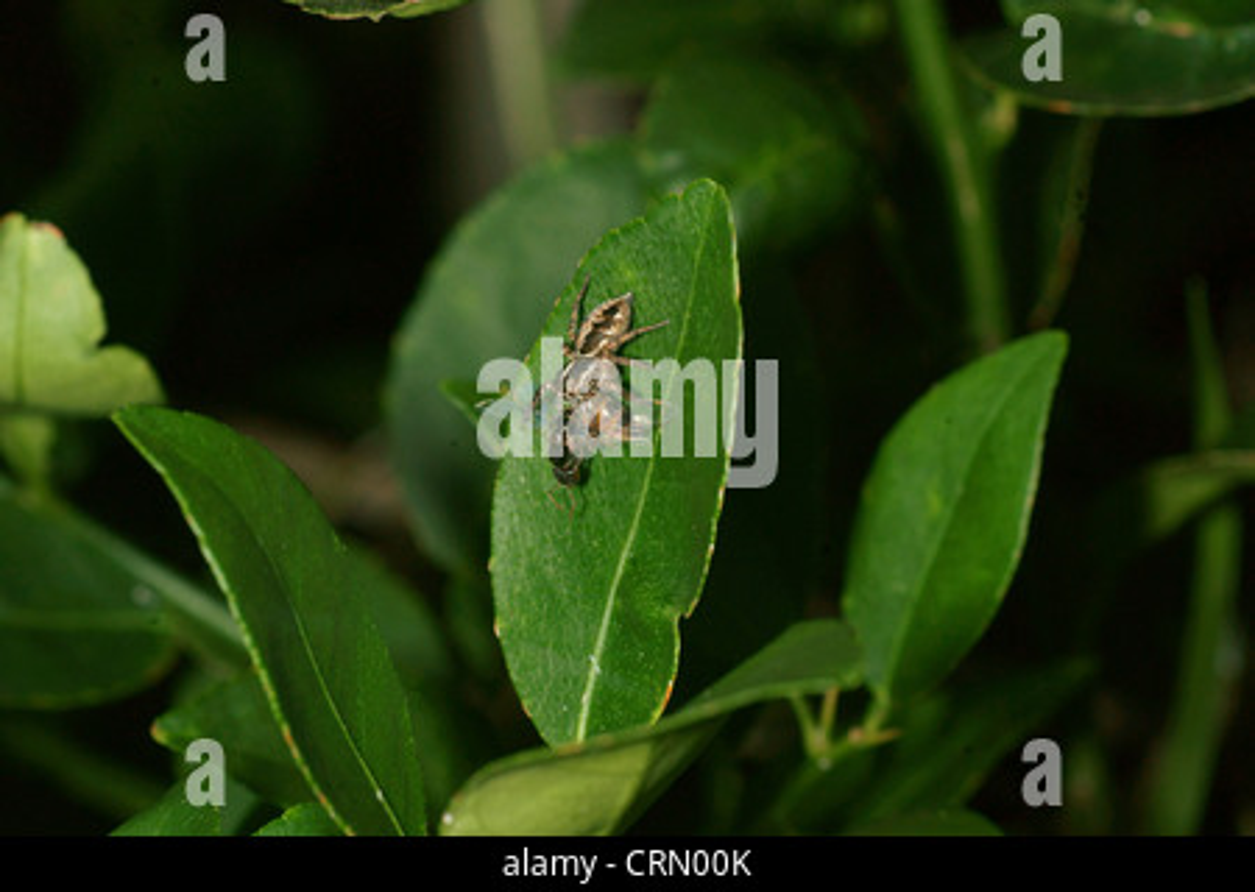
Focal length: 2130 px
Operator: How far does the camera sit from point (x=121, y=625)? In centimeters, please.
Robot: approximately 22 cm
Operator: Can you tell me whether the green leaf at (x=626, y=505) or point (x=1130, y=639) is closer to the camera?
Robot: the green leaf at (x=626, y=505)
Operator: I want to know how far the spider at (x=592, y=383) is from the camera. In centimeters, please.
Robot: approximately 18 cm
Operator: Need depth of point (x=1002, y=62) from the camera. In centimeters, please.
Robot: approximately 21 cm
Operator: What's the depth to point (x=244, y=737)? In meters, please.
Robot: approximately 0.17 m
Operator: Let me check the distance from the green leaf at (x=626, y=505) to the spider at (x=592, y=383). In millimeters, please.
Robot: approximately 17 mm
